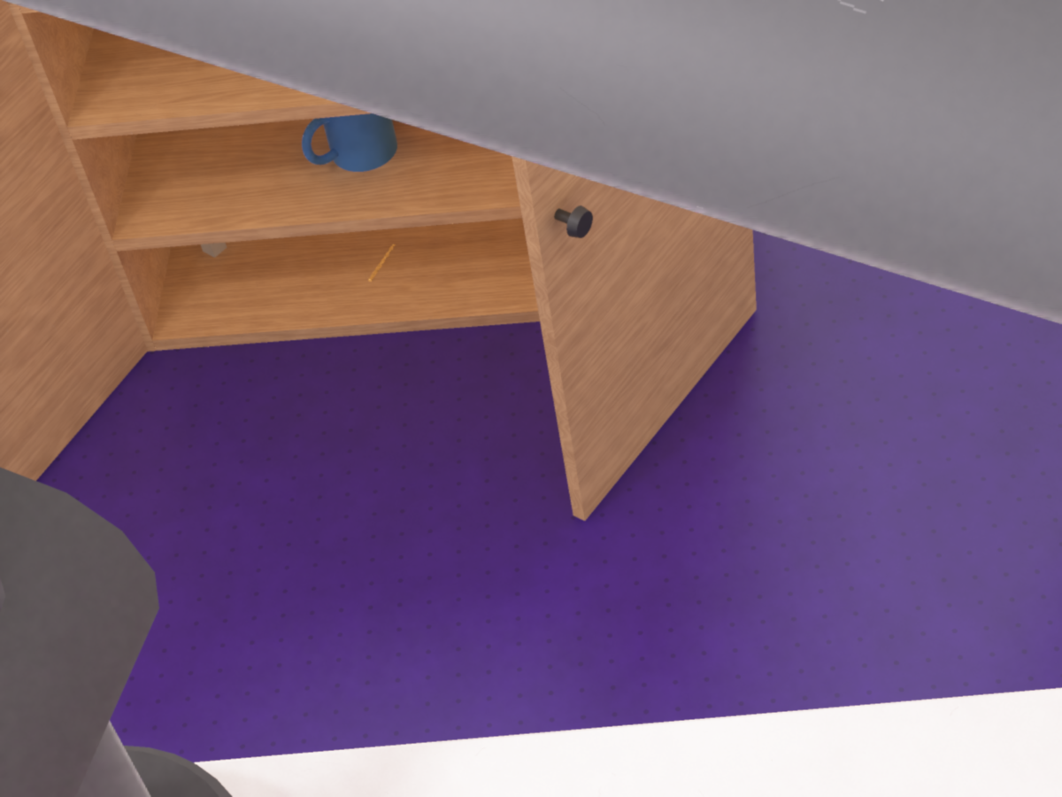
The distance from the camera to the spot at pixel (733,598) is 1.78 m.
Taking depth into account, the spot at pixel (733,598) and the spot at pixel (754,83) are 1.56 m apart.
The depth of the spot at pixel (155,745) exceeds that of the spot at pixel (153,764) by 1.09 m.
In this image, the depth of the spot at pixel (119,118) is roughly 1.85 m.
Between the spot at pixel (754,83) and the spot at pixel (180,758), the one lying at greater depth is the spot at pixel (180,758).
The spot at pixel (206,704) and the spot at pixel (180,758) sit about 1.13 m from each other.
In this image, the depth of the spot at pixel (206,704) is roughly 1.77 m.
